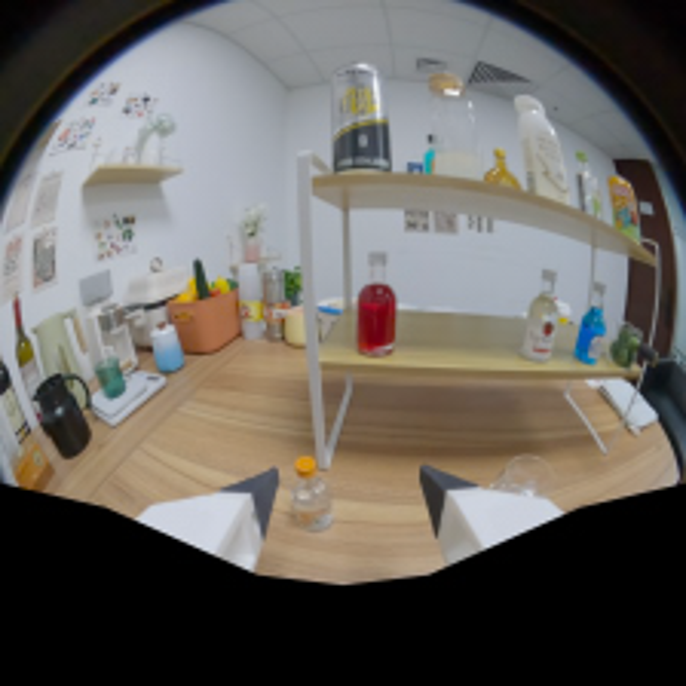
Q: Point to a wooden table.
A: (200,430)
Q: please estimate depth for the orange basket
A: 24.5 inches
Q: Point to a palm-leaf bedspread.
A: can't see any palm-leaf bedspread
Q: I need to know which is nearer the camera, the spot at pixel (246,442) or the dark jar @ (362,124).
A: the dark jar @ (362,124)
